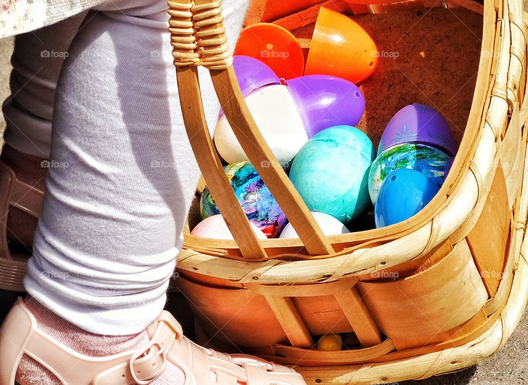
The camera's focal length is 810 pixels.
Query: The orange plastic egg at <341, 48> less wide than 2 cm? (Y/N)
Result: N.
Query: Width of the purple plastic egg at <326, 102> please. No need to be exact.
Result: 4 cm.
Query: What is the distance between the camera and the purple plastic egg at <326, 102>? No need to be exact.
Result: 48 cm.
